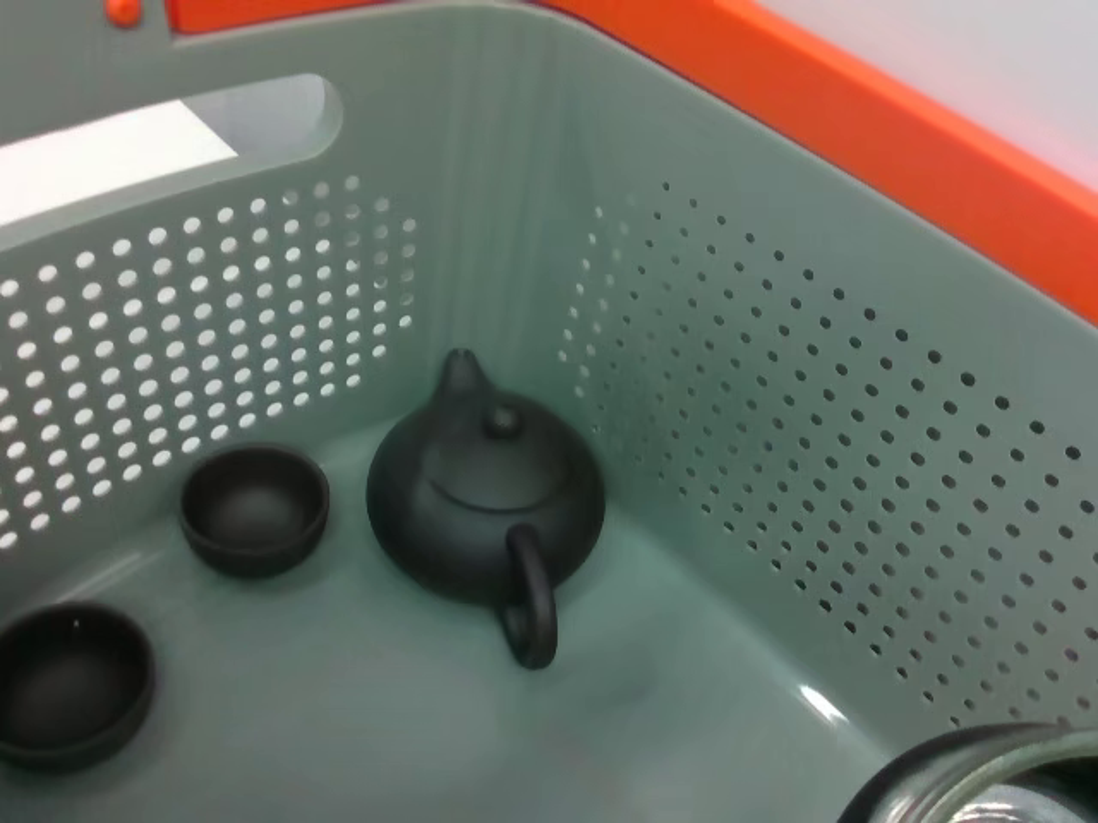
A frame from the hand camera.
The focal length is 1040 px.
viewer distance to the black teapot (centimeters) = 33.8
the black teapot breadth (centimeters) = 7.9
